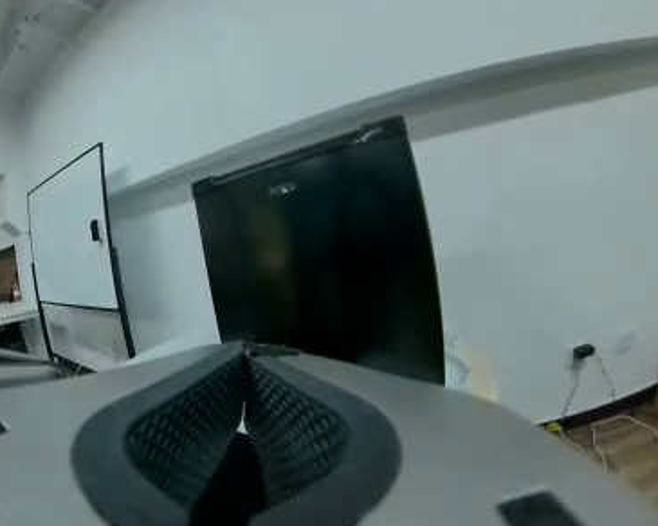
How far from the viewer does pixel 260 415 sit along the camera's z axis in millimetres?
93

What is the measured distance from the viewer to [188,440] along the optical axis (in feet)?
0.221

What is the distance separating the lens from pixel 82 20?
963 mm

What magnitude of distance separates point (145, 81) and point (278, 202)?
1.290m

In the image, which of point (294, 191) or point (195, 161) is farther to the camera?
point (195, 161)

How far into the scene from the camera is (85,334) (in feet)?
5.118

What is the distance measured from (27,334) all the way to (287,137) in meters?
3.107

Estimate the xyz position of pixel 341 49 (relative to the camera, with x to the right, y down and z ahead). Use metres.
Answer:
(0.088, -0.728, 0.790)

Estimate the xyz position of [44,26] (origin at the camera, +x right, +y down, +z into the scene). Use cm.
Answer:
(-203.8, -175.7, 79.2)

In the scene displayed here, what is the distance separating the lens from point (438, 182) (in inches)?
37.71

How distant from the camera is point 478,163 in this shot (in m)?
0.915

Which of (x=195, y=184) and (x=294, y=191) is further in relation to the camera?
(x=195, y=184)

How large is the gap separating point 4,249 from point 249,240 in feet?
11.597

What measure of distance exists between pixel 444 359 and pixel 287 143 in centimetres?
90.4

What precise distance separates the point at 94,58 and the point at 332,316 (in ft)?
7.028

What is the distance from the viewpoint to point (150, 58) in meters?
0.936

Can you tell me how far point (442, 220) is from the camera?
981 millimetres

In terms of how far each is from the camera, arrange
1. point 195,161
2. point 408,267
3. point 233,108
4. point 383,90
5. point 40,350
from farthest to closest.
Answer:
point 40,350 > point 195,161 > point 233,108 > point 383,90 > point 408,267

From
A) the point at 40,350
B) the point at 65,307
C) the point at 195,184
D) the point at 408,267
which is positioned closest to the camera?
the point at 408,267

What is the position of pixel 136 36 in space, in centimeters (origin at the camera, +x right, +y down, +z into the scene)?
(-101.6, -127.0, 92.7)

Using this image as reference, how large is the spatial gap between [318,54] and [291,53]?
10.9 cm

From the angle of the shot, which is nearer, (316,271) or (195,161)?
(316,271)

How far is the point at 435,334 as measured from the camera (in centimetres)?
40.9
